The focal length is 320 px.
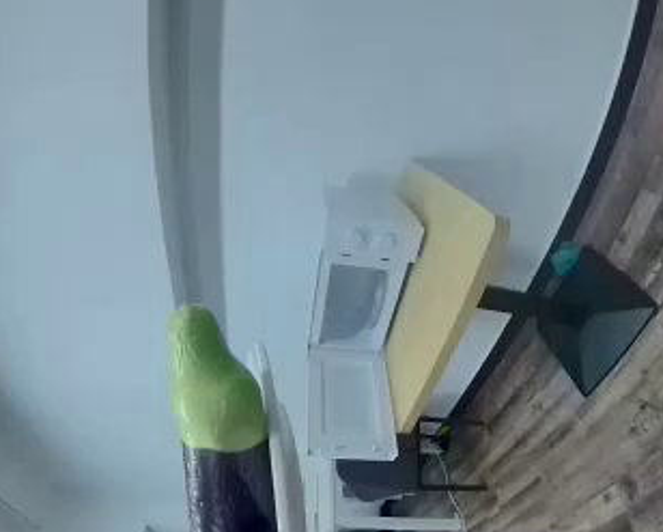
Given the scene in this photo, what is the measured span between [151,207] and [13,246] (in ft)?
2.013

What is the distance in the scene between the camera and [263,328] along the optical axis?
1.396 m

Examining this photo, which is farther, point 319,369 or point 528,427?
point 528,427

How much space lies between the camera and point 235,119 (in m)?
1.034

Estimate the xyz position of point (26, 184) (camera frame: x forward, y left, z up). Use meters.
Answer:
(0.855, 0.971, 0.353)

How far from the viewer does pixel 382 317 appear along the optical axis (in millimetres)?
1008

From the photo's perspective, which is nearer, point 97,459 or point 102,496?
point 97,459

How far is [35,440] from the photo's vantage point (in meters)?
1.483

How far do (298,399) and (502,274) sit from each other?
1150mm

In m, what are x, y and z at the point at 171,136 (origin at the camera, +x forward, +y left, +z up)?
(1.015, 0.498, 0.445)

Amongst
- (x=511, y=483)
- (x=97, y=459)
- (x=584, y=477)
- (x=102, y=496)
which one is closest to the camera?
(x=584, y=477)

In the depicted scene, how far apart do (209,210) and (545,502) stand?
67.06 inches

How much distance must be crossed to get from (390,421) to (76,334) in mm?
1330

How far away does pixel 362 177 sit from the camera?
113.3 centimetres

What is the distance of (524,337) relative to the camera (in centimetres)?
141.4

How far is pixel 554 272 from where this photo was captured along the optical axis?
1.265 metres

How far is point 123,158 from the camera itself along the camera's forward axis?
893 millimetres

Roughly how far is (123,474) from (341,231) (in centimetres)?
233.6

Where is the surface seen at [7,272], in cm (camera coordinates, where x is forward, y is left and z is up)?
(97.1, 127.0, 8.2)

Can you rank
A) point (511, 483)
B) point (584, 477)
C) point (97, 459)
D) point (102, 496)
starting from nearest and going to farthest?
1. point (584, 477)
2. point (511, 483)
3. point (97, 459)
4. point (102, 496)

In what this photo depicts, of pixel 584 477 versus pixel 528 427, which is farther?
pixel 528 427

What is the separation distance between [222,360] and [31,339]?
1.716 m

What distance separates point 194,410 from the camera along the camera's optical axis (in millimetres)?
87
